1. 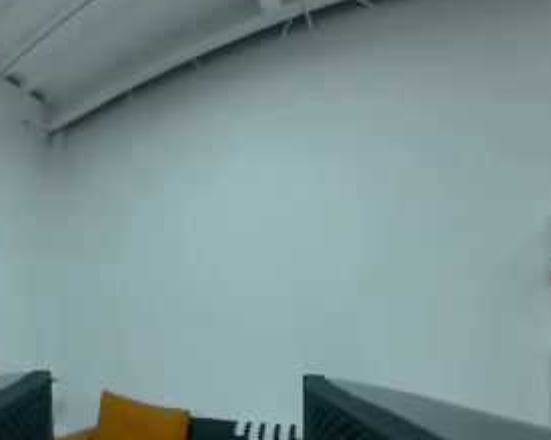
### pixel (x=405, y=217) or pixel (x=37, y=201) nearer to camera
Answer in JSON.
{"result": "pixel (x=405, y=217)"}

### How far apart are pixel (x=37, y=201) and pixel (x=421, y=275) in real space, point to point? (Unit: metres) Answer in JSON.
{"result_m": 2.36}

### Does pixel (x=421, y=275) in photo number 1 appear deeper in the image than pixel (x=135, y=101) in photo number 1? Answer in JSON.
{"result": false}

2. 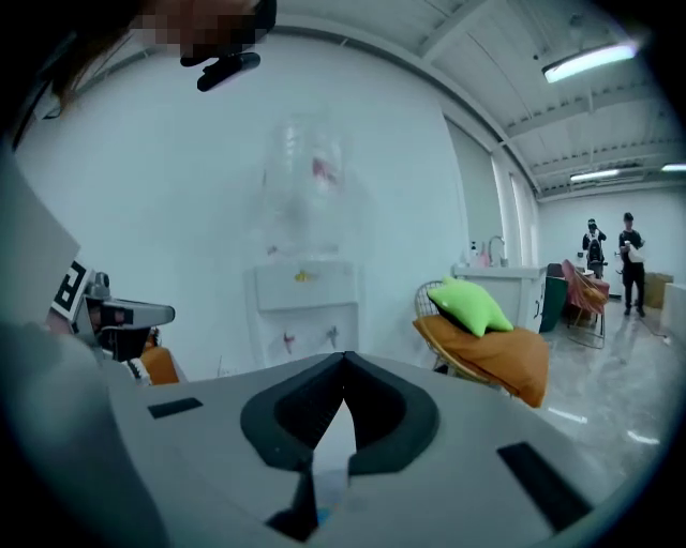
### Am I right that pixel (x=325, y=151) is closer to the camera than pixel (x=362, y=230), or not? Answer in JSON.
{"result": true}

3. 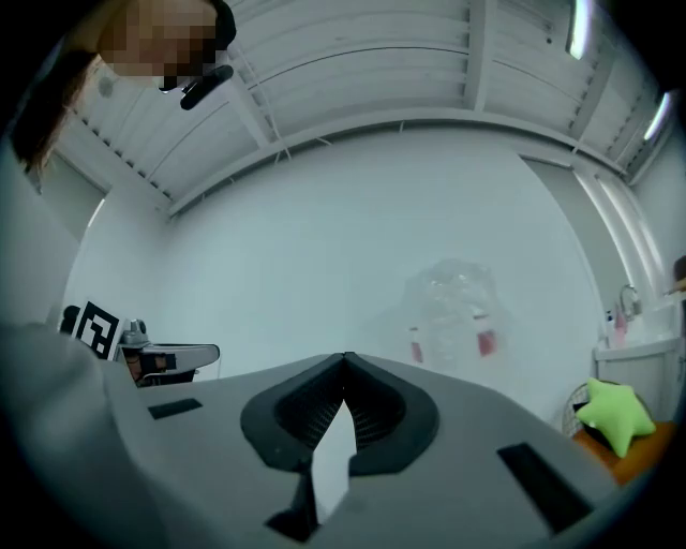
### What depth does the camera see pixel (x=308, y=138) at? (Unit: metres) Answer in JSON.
{"result_m": 1.12}

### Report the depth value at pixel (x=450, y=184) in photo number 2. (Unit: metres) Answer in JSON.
{"result_m": 0.96}

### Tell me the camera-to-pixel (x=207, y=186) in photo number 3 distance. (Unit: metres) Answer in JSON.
{"result_m": 1.35}

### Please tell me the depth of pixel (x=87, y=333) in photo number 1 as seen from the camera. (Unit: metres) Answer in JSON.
{"result_m": 1.53}

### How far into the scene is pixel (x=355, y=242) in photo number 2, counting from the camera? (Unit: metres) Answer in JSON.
{"result_m": 0.72}

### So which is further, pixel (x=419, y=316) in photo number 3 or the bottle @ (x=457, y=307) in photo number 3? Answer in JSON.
{"result": "pixel (x=419, y=316) in photo number 3"}

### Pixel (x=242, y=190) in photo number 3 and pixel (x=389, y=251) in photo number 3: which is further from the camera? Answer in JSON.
{"result": "pixel (x=242, y=190) in photo number 3"}

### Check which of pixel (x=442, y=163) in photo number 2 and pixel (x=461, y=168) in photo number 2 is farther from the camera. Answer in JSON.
{"result": "pixel (x=461, y=168) in photo number 2"}

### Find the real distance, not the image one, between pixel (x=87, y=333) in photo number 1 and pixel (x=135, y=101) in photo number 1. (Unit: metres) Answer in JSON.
{"result_m": 1.63}

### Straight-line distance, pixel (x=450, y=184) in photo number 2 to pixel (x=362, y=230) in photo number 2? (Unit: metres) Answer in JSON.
{"result_m": 0.83}

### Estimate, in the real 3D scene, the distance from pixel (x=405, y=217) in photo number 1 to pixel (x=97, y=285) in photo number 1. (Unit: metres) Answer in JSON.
{"result_m": 1.69}

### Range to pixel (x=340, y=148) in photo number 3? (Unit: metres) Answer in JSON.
{"result_m": 1.16}

